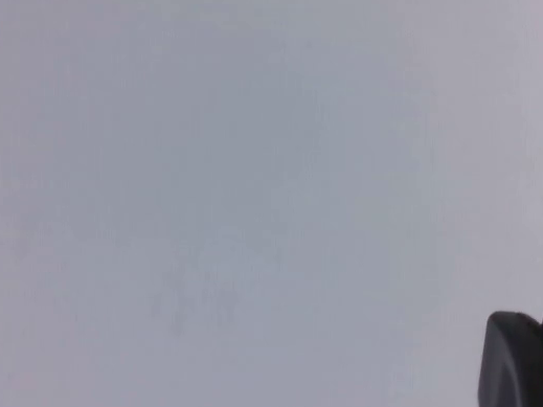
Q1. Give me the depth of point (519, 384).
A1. About 8.8 centimetres

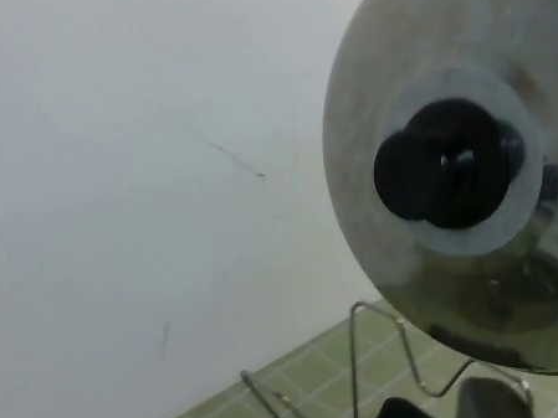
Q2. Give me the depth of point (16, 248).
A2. About 50.7 centimetres

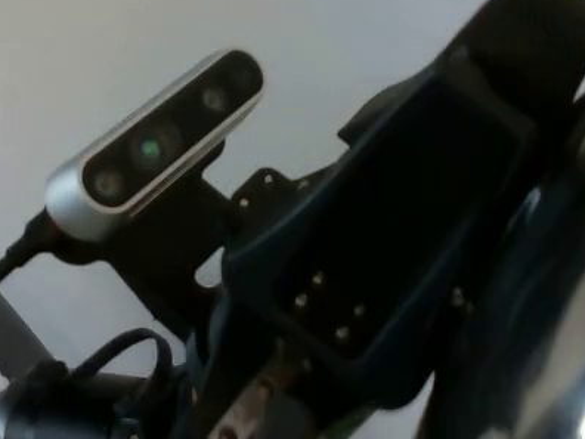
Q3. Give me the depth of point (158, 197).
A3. About 23.8 centimetres

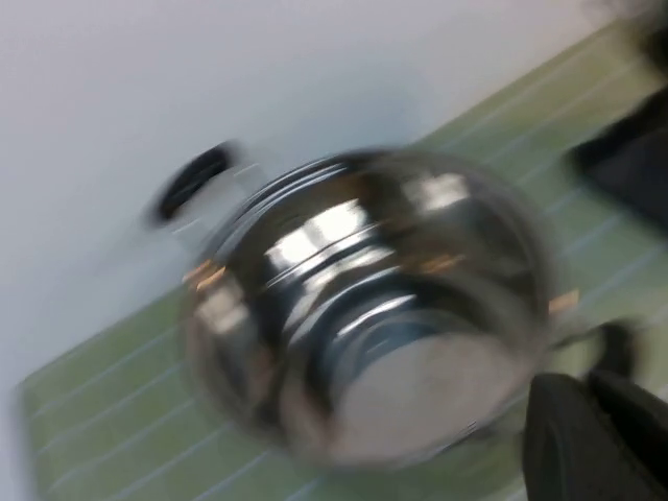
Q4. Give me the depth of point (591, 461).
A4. About 8.1 centimetres

